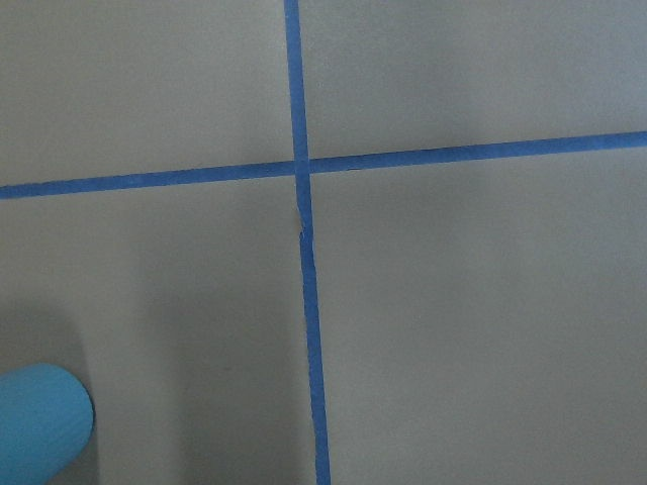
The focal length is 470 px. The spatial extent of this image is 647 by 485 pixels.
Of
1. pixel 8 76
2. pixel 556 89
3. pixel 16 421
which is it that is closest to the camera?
pixel 16 421

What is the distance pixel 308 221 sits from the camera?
1.075ft

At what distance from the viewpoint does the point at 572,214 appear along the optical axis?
1.040ft

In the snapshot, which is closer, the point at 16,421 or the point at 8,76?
the point at 16,421

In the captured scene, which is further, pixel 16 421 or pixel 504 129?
pixel 504 129

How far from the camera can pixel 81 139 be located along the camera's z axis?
33.7 centimetres

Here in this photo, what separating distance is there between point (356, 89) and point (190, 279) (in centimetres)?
17.8

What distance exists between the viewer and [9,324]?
1.125 feet

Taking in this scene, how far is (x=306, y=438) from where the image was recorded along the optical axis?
0.329 metres

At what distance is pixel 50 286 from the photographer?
340 mm

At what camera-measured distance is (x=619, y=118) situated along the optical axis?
315mm

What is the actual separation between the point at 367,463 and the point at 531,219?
20.3cm

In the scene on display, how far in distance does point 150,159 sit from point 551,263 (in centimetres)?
28.9

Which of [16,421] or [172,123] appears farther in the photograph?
[172,123]

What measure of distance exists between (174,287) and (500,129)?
253 millimetres

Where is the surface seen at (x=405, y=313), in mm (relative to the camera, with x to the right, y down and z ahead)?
(56, 50, 324)

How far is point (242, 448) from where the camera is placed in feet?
1.089

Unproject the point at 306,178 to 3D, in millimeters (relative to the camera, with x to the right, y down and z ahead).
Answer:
(-13, -44, 327)

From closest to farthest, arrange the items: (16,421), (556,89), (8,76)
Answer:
1. (16,421)
2. (556,89)
3. (8,76)

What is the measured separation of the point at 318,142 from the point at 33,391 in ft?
0.812

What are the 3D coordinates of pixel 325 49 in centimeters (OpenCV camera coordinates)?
(0.0, -13.4, 32.6)

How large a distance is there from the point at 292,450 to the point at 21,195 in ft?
0.881

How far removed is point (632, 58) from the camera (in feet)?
1.029
